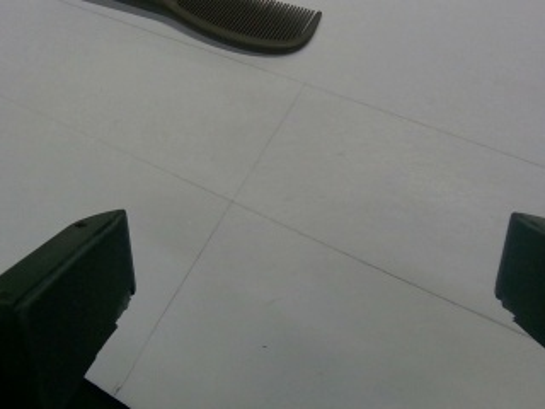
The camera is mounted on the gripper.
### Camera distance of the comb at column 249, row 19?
10.2 inches

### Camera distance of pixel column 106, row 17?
11.0 inches

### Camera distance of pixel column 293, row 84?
9.4 inches

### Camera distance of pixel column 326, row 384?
6.5 inches

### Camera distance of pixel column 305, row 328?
7.0 inches

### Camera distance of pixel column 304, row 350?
6.8 inches

